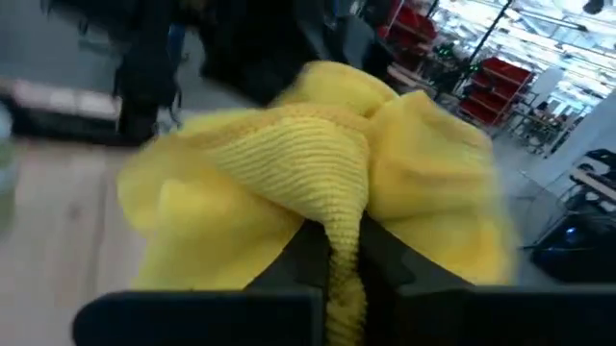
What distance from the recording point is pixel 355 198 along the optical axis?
0.084m

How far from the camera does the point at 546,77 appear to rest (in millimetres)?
3310

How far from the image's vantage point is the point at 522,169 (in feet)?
10.741

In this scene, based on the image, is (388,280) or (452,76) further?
(452,76)

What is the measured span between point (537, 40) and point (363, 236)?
171.60 inches

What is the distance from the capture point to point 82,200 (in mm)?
399

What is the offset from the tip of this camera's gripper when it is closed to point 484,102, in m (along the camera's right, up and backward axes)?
(1.930, 0.790, -3.265)

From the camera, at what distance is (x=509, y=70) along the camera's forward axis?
3.222 metres

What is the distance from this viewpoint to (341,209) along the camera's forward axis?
8.1 centimetres

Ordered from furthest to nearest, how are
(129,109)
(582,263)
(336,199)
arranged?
(582,263) > (129,109) > (336,199)

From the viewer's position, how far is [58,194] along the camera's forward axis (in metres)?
0.391

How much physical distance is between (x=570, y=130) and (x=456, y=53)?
1.382 m

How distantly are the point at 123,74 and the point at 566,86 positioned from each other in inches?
166.45

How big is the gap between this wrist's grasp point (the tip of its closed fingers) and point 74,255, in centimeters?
35.4

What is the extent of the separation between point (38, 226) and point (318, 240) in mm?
405

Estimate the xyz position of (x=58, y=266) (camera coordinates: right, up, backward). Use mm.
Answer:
(-256, -97, -319)

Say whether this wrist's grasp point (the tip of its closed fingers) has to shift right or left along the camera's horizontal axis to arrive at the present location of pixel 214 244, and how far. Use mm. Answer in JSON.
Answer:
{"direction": "left", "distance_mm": 38}

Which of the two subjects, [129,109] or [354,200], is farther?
[129,109]

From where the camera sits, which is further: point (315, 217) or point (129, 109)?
point (129, 109)

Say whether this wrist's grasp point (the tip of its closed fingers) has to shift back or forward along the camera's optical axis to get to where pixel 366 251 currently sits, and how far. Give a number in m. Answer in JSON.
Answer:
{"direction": "back", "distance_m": 0.035}

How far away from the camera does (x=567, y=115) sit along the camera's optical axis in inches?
126.01

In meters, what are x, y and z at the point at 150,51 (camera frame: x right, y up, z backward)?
(-0.219, 0.171, -0.436)

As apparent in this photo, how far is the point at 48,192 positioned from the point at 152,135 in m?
0.166

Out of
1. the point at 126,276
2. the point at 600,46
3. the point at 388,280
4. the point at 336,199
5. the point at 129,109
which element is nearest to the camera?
the point at 388,280

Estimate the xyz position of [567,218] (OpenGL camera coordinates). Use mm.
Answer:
(1661, -290, -1964)

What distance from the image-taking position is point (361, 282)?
0.074m
